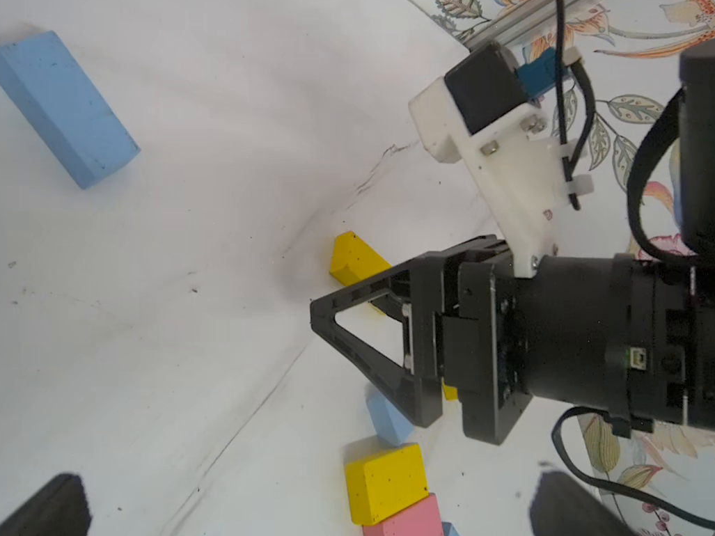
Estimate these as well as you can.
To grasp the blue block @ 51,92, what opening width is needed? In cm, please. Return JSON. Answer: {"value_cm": 3.0}
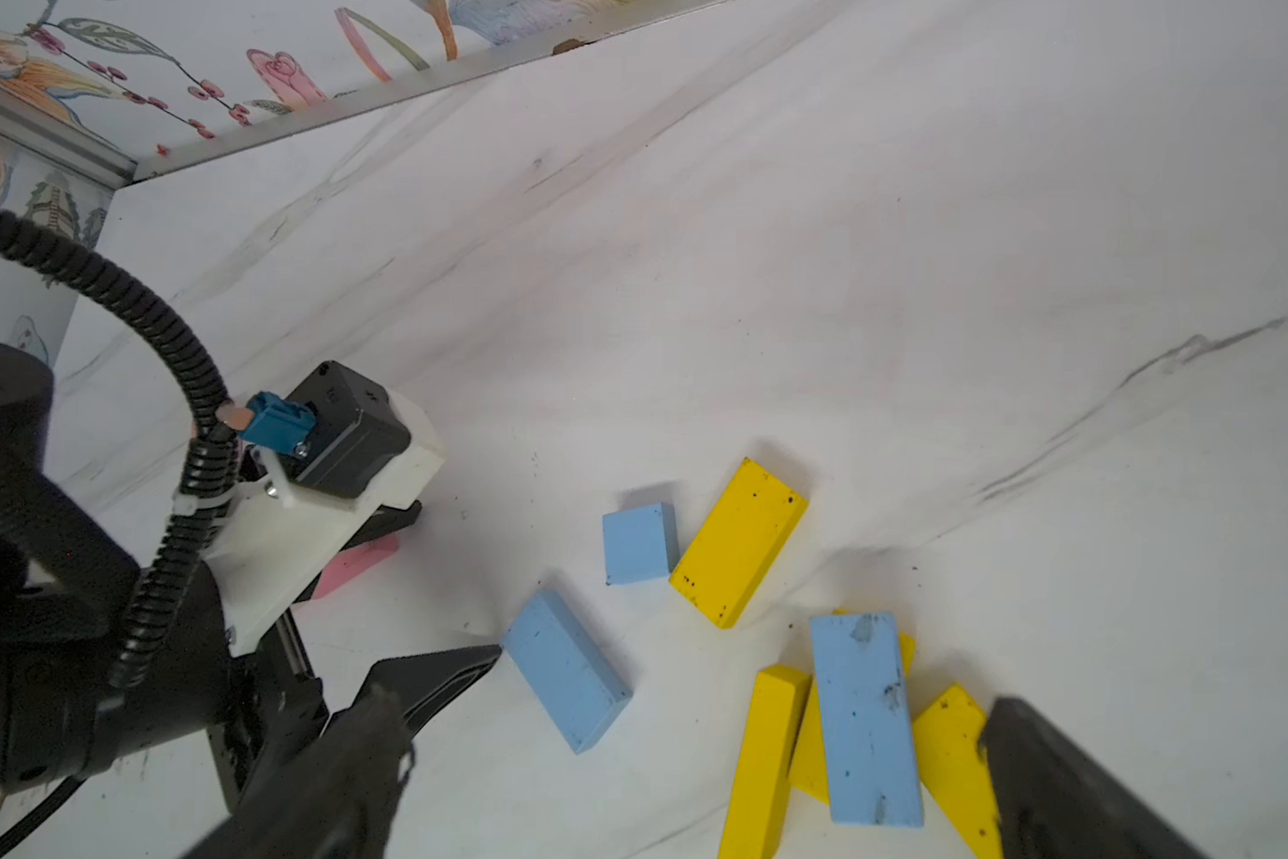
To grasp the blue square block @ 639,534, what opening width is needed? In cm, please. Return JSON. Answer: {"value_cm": 3.4}
